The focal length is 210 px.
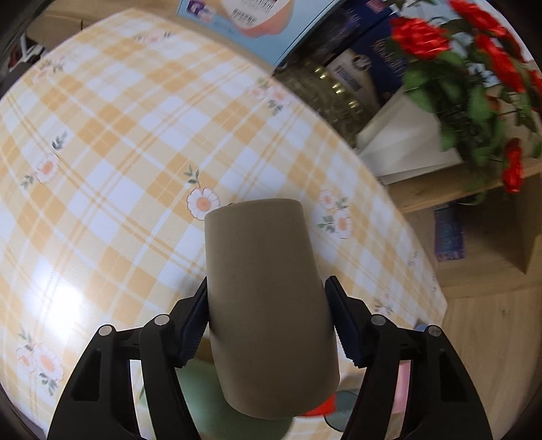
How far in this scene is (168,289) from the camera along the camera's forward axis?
0.150 meters

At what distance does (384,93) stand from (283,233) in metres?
0.526

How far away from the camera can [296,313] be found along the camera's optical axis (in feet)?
0.267

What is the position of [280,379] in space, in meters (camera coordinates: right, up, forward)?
(0.004, -0.062, 0.066)

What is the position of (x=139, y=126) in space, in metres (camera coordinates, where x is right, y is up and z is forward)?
(-0.127, 0.096, 0.157)

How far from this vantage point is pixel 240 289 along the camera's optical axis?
85 millimetres

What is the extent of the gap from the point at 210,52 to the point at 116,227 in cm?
26.5

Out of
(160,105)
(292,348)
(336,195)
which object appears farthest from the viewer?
(336,195)

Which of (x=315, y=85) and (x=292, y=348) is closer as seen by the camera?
(x=292, y=348)

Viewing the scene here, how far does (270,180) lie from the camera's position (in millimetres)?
220

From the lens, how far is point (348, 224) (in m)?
0.273

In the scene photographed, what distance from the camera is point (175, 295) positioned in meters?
0.152

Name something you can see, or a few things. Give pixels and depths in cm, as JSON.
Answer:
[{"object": "checked tablecloth", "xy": [119, 152], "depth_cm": 14.4}, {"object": "tan cup", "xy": [268, 305], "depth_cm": 8.1}]

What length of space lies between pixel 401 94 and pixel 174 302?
0.408 meters

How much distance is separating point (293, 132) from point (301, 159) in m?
0.040

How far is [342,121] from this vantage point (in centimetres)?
37.4

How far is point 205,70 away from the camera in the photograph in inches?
8.08

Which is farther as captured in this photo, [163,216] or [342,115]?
[342,115]
